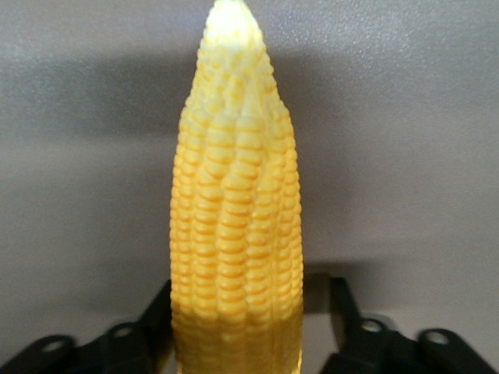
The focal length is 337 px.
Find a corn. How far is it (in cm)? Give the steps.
Position in the image: (235, 201)
Opposite edges: (172, 185), (299, 185)
Apparent size = 299 - 172 = 127 px
Real size ≈ 4.1 cm
Depth = focal length · real size / apparent size = 337 · 4.1 / 127 = 10.9 cm
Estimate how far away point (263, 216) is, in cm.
10.3
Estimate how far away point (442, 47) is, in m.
0.123
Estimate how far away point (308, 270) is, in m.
0.151
